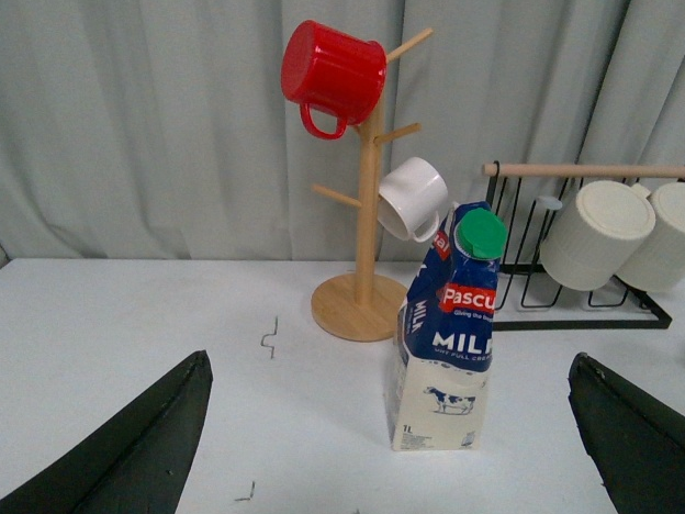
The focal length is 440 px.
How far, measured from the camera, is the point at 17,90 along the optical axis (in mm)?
483

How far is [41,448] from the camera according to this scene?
37.1 cm

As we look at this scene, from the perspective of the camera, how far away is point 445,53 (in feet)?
1.504

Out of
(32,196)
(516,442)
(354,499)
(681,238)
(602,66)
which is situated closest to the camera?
(354,499)

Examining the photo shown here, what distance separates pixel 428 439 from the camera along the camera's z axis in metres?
0.360

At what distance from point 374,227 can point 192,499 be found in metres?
0.303

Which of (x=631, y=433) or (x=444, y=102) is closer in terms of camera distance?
(x=631, y=433)

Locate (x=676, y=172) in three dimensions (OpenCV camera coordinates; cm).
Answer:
(37.5, -9.4, 48.8)

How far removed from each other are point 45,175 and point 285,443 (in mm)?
450

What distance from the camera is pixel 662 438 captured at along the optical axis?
73 millimetres

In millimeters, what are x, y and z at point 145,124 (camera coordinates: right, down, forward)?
(-231, -155, 513)

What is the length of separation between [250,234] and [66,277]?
260 millimetres

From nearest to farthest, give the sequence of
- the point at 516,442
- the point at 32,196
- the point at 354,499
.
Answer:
the point at 354,499
the point at 516,442
the point at 32,196

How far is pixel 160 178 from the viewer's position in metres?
0.550

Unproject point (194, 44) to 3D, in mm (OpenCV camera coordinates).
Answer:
(-152, -219, 452)

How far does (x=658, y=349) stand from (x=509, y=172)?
263 mm

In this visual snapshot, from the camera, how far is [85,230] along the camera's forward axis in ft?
1.972

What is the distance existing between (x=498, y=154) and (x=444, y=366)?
0.336 m

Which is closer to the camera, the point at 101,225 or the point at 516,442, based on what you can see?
the point at 516,442

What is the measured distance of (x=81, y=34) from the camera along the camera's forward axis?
444mm

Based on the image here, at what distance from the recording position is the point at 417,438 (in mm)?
360

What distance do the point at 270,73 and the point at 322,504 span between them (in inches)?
16.68

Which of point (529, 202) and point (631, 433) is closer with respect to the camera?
point (631, 433)
